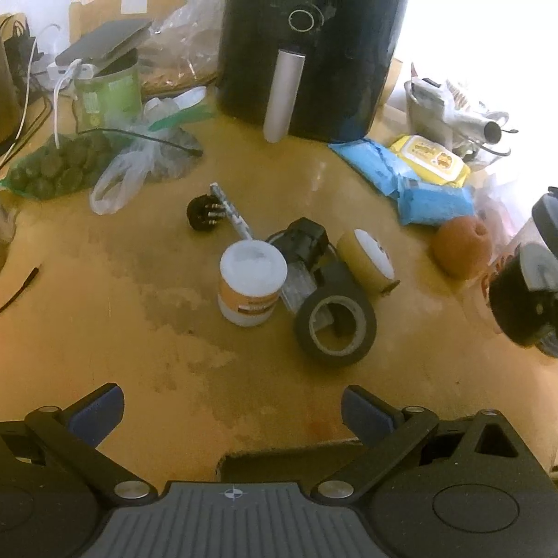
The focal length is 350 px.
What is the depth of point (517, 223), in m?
0.33
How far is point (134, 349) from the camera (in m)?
0.29
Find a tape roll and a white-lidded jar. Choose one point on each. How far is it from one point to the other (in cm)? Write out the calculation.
Tape roll: pixel (355, 322), depth ≈ 29.5 cm
White-lidded jar: pixel (252, 268), depth ≈ 27.2 cm
Offset across the image ≈ 10.4 cm
Depth offset = 29.5 - 27.2 = 2.3 cm
Total distance = √(offset across the image² + depth offset²) = √(10.4² + 2.3²) = 10.7 cm
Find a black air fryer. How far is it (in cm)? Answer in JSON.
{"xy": [301, 67], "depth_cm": 32.6}
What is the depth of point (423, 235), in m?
0.39
